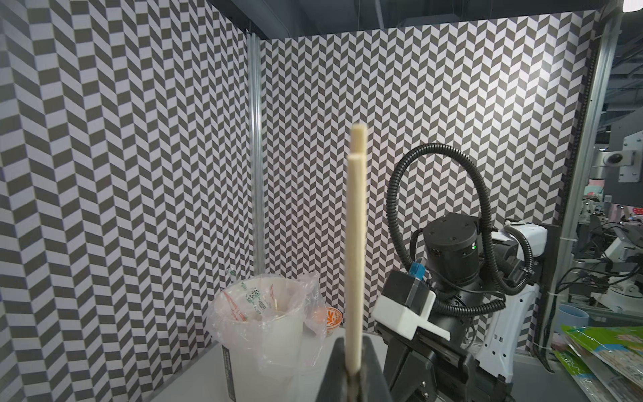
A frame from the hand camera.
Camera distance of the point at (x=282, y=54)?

About 0.739 m.

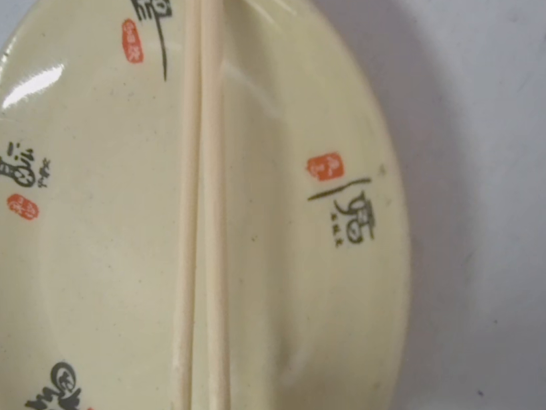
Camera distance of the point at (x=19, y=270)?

About 0.142 m.

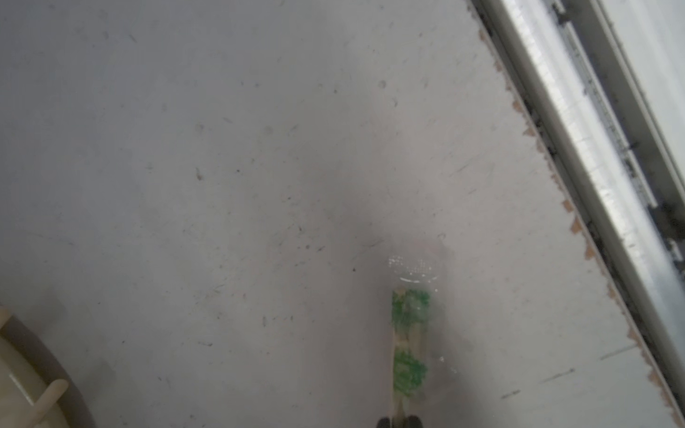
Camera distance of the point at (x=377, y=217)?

About 0.102 m.

